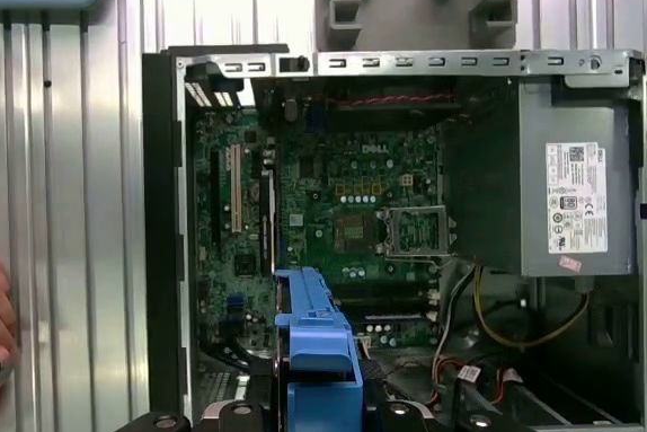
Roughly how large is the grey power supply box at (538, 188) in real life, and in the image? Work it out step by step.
Real span ≈ 13.8 cm
Edges: (538, 78), (538, 275)
Apparent span = 275 - 78 = 197 px
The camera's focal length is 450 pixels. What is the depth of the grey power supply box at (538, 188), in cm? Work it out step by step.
Depth = focal length * real span / apparent span = 450 * 13.8 / 197 = 31.5 cm
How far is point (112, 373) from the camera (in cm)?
46.8
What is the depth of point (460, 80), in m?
0.307
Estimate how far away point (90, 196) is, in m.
0.468
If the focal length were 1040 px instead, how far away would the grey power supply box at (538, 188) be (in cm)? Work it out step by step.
Depth = focal length * real span / apparent span = 1040 * 13.8 / 197 = 72.9 cm
